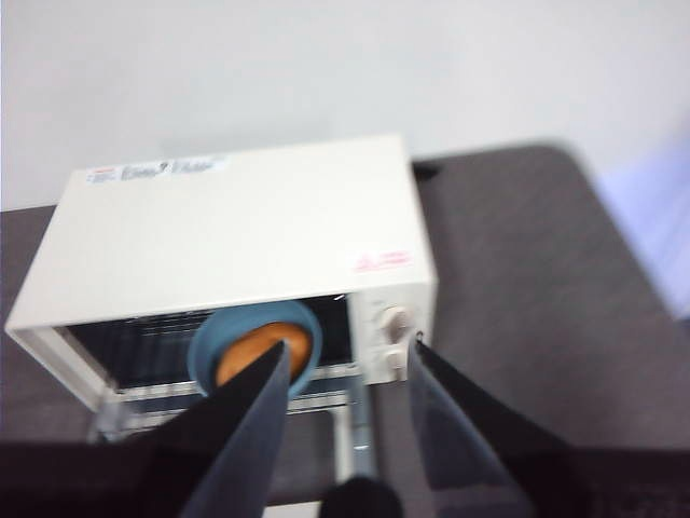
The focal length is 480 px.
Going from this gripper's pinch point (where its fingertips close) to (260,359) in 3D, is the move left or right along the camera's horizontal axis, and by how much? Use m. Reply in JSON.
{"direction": "left", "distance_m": 0.021}

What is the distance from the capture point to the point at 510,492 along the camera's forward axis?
0.234 feet

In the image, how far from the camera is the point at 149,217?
18.64 inches

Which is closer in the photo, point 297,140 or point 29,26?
point 29,26

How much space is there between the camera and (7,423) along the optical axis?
550 millimetres

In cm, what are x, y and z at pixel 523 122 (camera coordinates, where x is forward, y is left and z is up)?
(79.9, -27.8, 22.1)

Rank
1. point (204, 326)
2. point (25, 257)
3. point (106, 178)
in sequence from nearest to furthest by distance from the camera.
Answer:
1. point (204, 326)
2. point (106, 178)
3. point (25, 257)

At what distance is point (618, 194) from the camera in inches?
38.18

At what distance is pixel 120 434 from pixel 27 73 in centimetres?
47.2

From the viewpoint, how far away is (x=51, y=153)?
727mm

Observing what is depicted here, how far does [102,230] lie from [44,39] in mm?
312

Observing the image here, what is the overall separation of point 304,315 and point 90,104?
0.463m

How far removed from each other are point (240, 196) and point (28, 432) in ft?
1.186

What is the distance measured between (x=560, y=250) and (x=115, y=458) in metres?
0.709

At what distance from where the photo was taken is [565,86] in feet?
2.479

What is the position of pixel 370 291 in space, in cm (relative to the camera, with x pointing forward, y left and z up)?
(41.1, -1.4, -2.9)

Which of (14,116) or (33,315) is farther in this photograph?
(14,116)

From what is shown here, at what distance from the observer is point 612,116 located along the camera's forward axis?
813 millimetres

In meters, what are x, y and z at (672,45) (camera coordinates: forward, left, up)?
(0.722, -0.474, 0.315)

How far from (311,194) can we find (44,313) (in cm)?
25.2

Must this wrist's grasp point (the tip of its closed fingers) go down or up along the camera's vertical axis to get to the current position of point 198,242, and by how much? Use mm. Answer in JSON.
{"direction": "up", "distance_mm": 40}

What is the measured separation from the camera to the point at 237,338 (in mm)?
473

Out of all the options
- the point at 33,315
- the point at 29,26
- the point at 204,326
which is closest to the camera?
the point at 33,315

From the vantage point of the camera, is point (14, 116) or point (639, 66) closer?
point (14, 116)

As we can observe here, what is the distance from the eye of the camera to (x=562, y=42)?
2.283 feet

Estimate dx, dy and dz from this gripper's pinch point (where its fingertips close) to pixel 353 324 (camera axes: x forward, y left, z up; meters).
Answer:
(0.316, 0.000, -0.036)

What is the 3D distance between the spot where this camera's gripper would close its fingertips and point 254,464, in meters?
0.045
